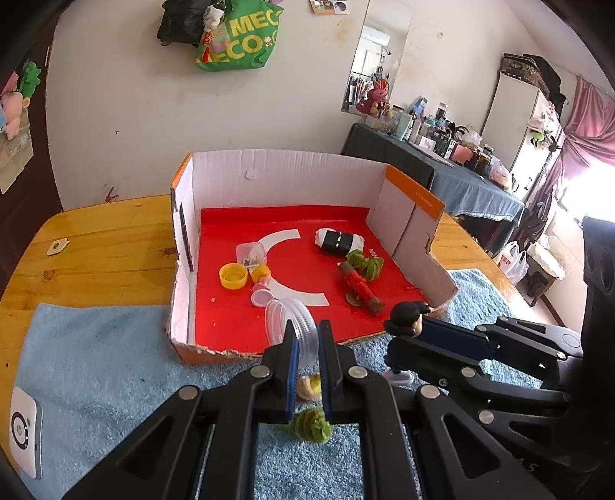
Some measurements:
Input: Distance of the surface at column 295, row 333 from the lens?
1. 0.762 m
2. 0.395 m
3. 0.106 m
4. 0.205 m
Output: 3.
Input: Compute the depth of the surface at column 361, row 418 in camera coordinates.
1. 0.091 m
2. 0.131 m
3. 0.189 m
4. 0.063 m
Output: 4.
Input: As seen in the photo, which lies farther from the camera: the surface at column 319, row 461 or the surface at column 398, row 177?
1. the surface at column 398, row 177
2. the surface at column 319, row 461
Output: 1.
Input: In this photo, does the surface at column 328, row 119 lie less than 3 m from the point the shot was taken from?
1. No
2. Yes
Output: 2.
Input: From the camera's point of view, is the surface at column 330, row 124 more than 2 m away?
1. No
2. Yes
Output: 1.
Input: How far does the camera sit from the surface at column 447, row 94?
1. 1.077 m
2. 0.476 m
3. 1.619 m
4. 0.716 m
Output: 1.
